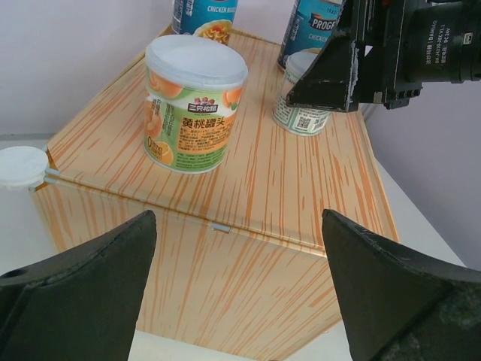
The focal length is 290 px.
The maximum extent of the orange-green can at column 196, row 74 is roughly 111 mm.
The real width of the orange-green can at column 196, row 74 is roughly 72 mm.
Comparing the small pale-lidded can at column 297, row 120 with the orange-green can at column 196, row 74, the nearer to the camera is the orange-green can.
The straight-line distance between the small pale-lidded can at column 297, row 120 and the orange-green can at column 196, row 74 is 156 mm.
